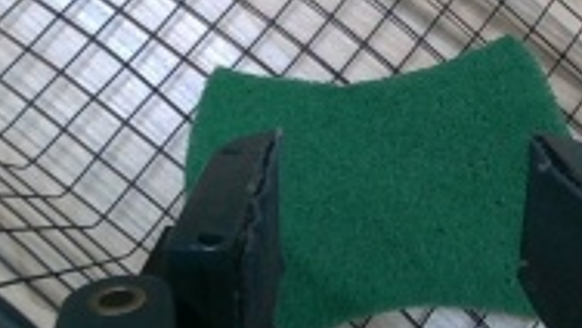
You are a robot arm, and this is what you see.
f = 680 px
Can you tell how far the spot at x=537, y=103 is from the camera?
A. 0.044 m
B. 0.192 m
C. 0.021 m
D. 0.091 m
B
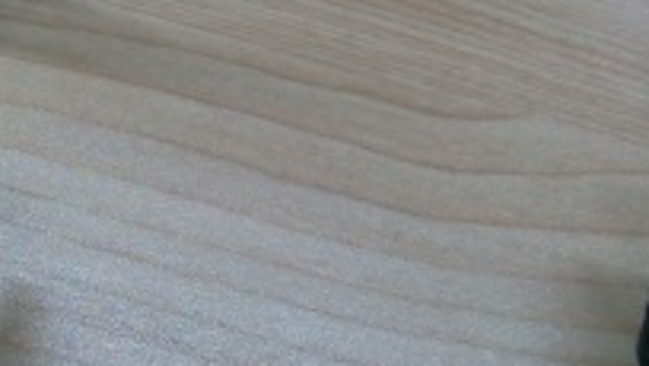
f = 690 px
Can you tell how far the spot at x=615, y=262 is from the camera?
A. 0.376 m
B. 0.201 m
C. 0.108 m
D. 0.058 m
C
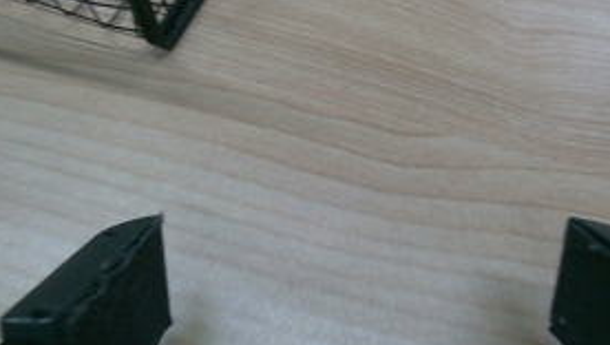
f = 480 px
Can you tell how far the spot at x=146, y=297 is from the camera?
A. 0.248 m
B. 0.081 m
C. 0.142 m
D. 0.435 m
B
